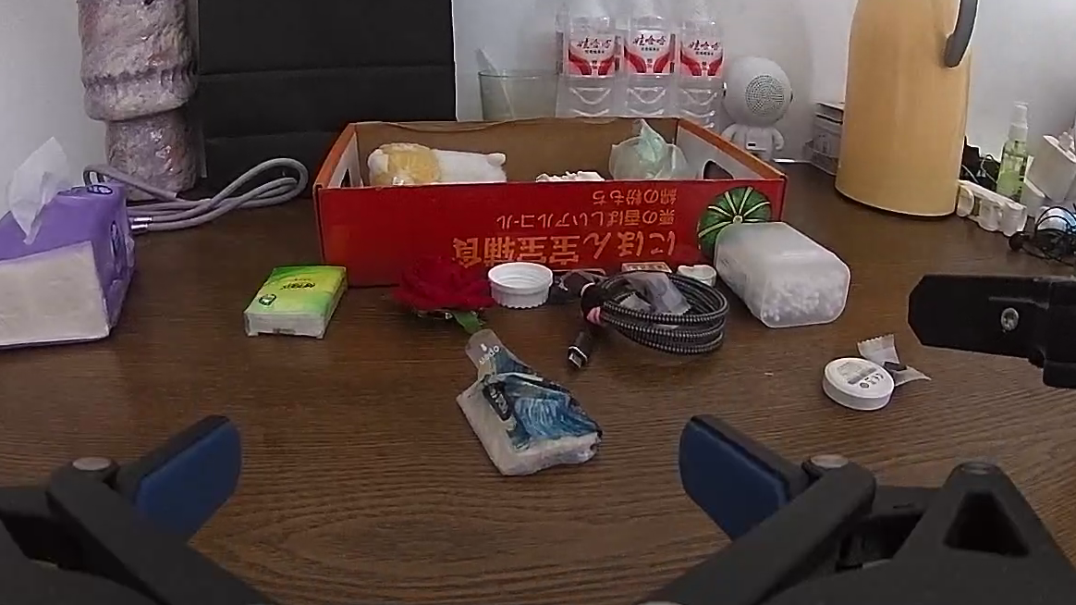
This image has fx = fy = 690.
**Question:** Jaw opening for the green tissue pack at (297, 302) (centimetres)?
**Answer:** 5.2 cm

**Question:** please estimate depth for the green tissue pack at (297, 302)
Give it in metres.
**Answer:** 0.398 m

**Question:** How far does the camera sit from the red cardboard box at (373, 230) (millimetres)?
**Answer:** 444 mm

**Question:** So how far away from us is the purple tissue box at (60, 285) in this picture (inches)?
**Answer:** 14.5 in

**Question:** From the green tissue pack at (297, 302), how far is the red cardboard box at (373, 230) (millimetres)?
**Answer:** 74 mm

